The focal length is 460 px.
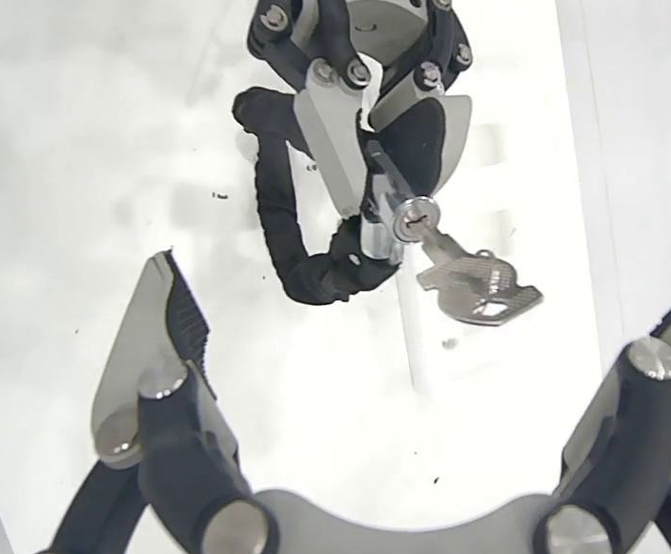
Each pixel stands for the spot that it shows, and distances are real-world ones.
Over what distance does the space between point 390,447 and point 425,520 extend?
0.098 metres

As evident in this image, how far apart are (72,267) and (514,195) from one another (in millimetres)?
388

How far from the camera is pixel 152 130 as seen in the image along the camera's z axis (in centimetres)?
38.1

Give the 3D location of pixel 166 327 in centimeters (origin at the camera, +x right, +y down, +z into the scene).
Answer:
(-3.5, 1.0, 10.5)

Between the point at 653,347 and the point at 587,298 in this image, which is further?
the point at 587,298

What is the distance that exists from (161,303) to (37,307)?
33.1 cm

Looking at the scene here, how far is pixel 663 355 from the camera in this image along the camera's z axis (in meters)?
0.075

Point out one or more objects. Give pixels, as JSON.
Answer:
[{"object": "black sleeved cable", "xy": [284, 219]}]

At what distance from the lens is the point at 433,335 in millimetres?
432

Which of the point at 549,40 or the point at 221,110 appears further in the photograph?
the point at 549,40

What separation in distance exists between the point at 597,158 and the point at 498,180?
3.305 ft

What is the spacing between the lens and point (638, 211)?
1257 millimetres

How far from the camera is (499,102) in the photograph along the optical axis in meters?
0.414

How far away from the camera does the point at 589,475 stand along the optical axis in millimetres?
66

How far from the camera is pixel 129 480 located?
0.084 m

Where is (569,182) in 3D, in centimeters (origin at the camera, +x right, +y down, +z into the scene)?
(24.9, -10.1, 45.2)

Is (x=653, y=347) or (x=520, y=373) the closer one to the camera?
(x=653, y=347)

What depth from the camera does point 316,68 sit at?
159 millimetres
